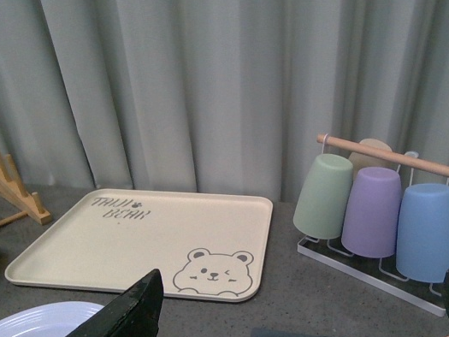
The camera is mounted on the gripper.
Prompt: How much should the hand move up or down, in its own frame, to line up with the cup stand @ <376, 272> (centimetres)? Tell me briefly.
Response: It's 26.6 centimetres down in the gripper's frame.

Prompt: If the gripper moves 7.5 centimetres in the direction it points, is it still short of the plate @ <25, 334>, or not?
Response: Yes

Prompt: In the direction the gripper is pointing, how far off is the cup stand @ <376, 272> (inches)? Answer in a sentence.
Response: Along where the gripper points, the separation between its tips and the cup stand @ <376, 272> is 11.8 inches.

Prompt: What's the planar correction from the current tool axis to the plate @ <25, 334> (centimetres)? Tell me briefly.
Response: Shift 29.2 centimetres left and 26.1 centimetres down.

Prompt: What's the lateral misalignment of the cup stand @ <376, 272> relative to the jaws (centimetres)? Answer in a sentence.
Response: In the left-right direction, the cup stand @ <376, 272> is displaced from the claw by 14.8 centimetres right.

